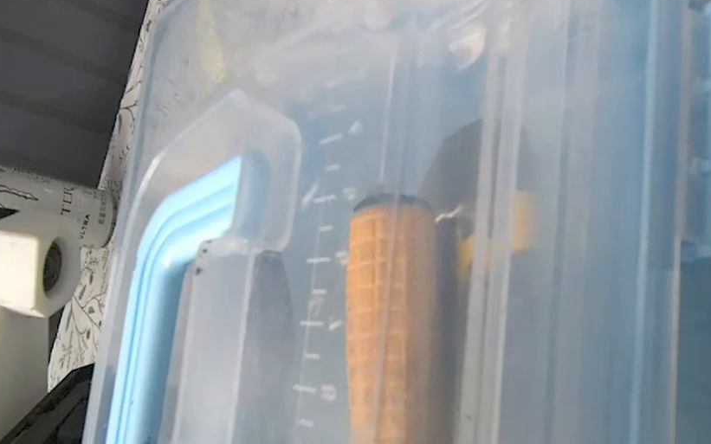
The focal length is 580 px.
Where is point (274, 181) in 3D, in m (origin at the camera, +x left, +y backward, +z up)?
(0.016, -0.125, 0.007)

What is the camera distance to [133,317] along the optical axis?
156mm

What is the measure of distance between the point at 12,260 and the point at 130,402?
0.095 metres

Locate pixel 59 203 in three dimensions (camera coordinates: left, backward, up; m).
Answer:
(0.270, -0.578, 0.013)

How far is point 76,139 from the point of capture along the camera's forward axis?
699 mm

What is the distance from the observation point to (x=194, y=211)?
0.478ft

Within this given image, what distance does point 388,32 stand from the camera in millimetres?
111

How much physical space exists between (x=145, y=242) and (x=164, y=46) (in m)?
0.053

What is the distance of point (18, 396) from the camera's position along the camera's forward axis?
0.235m

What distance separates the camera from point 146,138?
17.3cm

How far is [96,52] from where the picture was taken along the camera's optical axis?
689mm

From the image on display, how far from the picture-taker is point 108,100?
707 mm
